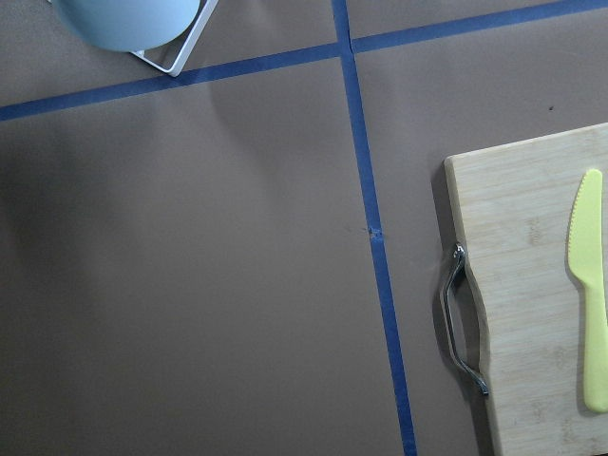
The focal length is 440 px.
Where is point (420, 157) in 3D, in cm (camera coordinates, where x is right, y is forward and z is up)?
(8.4, 32.0, 5.3)

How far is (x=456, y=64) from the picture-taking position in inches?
12.34

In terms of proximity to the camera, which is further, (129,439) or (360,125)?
(129,439)

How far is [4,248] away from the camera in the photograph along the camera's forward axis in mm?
329

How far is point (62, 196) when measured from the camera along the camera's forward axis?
325mm

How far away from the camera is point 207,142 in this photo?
322 millimetres

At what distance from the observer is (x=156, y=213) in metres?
0.33

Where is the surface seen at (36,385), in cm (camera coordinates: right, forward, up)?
(-20.5, 33.7, -11.9)

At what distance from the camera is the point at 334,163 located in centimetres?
32.2

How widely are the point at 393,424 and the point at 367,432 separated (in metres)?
0.02

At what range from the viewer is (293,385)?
337 millimetres

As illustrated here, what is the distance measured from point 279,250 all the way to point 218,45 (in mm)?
154

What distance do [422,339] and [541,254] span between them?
0.10 meters

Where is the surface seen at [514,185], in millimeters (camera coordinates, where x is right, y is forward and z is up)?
(146, 306, 31)

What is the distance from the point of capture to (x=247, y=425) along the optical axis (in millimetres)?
340

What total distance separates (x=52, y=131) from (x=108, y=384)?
0.19m

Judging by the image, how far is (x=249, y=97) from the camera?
12.54 inches

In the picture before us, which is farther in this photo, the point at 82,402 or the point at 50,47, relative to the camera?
the point at 82,402

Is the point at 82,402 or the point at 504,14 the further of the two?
the point at 82,402

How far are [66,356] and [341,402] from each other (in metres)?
0.21

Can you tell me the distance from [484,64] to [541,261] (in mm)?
145
